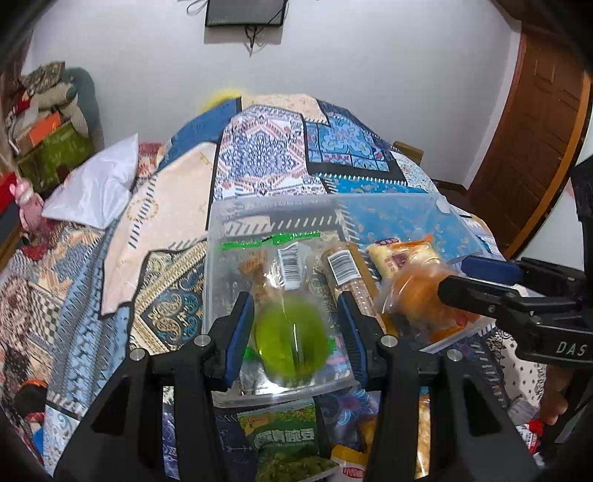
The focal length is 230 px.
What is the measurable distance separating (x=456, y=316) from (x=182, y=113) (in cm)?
147.7

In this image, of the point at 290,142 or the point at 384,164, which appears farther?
the point at 384,164

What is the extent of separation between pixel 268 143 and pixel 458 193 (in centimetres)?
219.8

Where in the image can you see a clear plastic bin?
(460,223)

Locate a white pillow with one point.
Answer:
[96, 189]

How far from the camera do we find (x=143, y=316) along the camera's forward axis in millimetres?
179

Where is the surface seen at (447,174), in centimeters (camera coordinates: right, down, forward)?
(138.9, -60.3, 171.7)

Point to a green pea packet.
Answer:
(285, 441)

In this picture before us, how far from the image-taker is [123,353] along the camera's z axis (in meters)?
0.148

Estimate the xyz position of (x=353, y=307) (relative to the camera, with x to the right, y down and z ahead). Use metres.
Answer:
(0.026, 0.032, 0.101)

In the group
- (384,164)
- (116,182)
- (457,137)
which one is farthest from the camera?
(457,137)

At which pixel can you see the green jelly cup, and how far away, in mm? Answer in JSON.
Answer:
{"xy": [291, 343], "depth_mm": 118}

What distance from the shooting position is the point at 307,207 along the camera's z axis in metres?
0.295

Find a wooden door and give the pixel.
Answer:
(526, 122)

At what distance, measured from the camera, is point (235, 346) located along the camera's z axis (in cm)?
7.7

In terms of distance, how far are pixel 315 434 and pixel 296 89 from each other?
141.4 centimetres

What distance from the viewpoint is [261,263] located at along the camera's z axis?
16.3 cm

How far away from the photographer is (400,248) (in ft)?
0.750

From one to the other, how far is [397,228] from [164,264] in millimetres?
305

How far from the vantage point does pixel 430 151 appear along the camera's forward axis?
152.0 cm

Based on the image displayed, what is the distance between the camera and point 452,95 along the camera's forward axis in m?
1.138

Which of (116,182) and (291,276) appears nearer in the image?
(291,276)
